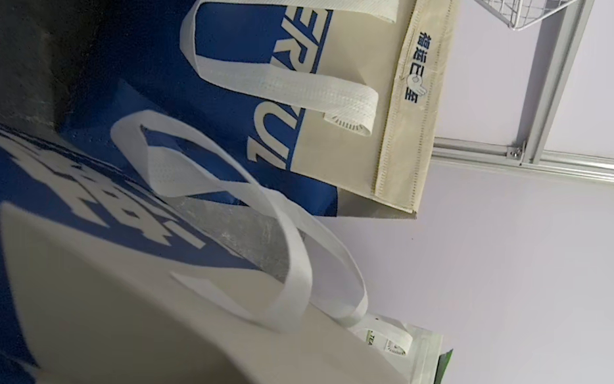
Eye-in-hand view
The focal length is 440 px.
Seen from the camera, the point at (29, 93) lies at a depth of 32cm.
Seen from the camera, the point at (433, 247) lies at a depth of 81cm.
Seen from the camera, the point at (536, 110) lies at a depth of 69cm.
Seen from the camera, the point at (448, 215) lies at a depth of 83cm.
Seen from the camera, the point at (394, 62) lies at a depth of 31cm.
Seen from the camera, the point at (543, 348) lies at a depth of 69cm.
